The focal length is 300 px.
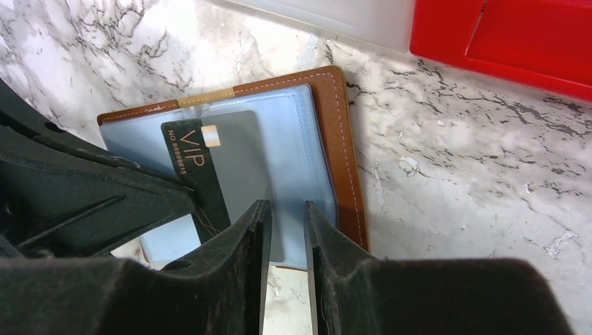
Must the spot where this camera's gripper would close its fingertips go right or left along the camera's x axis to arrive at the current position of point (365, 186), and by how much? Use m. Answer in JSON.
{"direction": "right", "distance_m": 0.037}

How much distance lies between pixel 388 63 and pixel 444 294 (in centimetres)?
10.9

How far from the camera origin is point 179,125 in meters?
0.158

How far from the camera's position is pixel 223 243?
9.1 cm

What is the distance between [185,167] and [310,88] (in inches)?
3.28

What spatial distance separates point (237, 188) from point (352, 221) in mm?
62

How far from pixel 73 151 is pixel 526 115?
0.648ft

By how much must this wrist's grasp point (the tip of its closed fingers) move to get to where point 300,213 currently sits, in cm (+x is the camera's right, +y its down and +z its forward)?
(0.7, 0.3, 0.2)

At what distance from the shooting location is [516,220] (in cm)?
11.2

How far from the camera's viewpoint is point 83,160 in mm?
146

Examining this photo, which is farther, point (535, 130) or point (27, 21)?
point (27, 21)

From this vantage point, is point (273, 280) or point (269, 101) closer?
point (269, 101)

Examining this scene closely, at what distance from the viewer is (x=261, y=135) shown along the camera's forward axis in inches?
5.73

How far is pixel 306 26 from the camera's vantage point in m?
0.136

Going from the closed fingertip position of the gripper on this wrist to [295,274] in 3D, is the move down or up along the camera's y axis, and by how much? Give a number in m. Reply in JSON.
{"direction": "down", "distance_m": 0.042}

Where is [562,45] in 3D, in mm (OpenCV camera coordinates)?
(57, -27, 65)

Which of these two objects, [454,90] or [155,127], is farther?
[155,127]

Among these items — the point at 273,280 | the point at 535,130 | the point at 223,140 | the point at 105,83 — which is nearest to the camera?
the point at 535,130

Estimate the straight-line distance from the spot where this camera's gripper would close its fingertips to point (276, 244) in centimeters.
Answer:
2.6

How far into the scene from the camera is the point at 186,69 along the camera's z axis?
0.590ft

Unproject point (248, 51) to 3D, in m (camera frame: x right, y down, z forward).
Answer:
(-0.025, -0.060, 0.154)

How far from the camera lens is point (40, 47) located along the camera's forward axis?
0.263m

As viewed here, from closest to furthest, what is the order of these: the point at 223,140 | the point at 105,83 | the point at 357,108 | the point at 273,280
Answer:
the point at 357,108 < the point at 223,140 < the point at 273,280 < the point at 105,83

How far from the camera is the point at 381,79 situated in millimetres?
125

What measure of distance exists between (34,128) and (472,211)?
202 millimetres

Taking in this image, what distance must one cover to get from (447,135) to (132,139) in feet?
0.533

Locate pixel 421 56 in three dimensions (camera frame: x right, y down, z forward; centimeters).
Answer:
(3.6, -3.3, 8.8)
